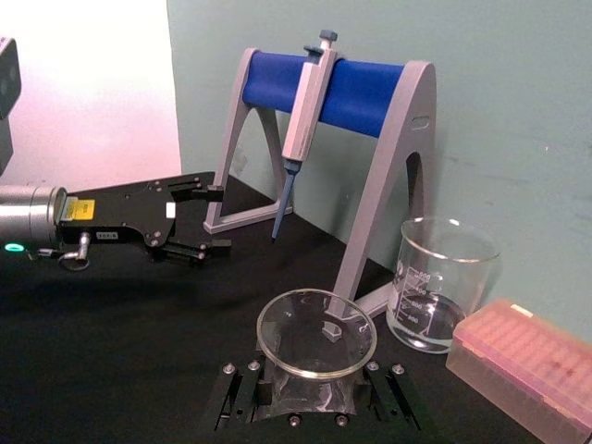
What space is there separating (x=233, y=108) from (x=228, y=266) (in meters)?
0.227

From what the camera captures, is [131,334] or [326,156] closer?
[131,334]

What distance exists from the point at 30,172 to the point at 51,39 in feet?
1.028

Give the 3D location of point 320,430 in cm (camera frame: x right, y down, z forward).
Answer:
(0.8, 6.2, 10.8)

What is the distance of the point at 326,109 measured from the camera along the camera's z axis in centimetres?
39.8

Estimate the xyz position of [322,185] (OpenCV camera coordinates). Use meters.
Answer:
(0.047, -0.060, 0.597)

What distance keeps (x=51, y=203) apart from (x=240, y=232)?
1.015 ft

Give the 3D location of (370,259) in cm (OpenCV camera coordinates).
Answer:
(11.5, 5.6, 54.4)

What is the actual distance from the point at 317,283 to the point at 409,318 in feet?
0.451

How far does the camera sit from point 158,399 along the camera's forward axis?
30.8 cm

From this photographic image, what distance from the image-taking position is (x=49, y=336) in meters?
0.364

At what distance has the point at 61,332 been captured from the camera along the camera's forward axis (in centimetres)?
37.0

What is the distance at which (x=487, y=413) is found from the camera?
31.6 cm

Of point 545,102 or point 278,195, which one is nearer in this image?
point 545,102

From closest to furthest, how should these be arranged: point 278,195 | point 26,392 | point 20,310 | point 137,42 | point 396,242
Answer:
point 26,392
point 20,310
point 396,242
point 278,195
point 137,42

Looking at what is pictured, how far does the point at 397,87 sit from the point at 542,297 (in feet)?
0.835

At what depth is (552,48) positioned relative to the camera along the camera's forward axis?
31.1cm

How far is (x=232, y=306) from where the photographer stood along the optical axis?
16.68 inches

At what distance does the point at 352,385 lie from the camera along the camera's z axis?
0.482ft

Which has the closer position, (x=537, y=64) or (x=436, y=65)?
(x=537, y=64)

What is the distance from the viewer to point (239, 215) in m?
0.616

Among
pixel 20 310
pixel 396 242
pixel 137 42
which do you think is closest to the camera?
pixel 20 310

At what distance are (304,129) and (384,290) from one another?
0.708ft
